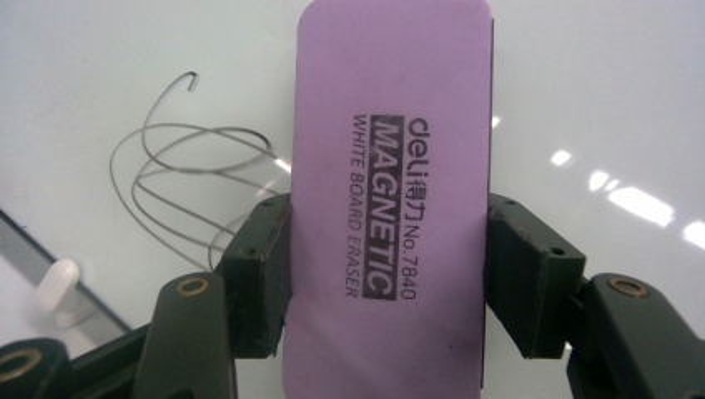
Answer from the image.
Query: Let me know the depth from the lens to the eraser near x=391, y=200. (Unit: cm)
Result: 8.4cm
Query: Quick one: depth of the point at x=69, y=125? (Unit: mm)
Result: 153mm
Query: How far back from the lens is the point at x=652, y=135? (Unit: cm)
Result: 10.2cm
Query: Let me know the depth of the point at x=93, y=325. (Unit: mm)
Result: 162mm
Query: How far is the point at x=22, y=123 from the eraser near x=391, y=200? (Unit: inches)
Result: 6.9in
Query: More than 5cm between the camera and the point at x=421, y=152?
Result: yes
